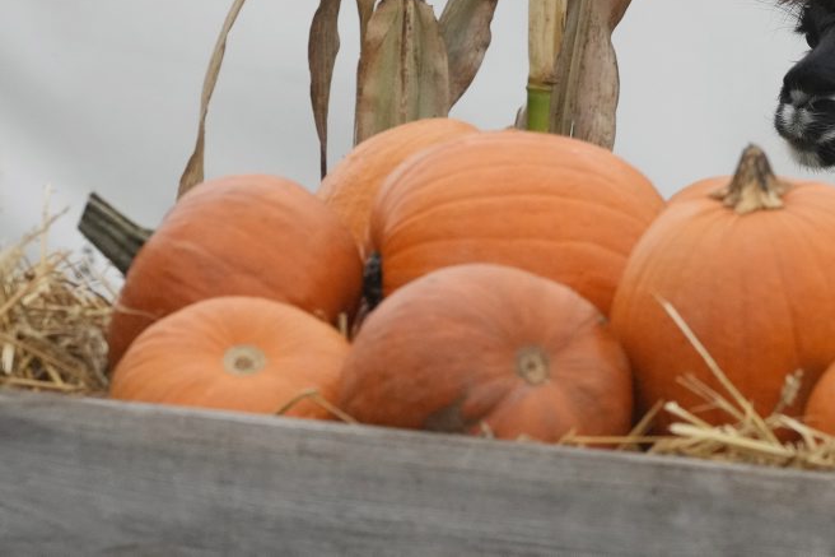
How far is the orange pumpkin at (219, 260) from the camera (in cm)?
610.7
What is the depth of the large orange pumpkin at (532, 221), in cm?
610.3
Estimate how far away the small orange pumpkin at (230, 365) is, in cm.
598.1
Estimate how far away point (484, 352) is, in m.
5.900
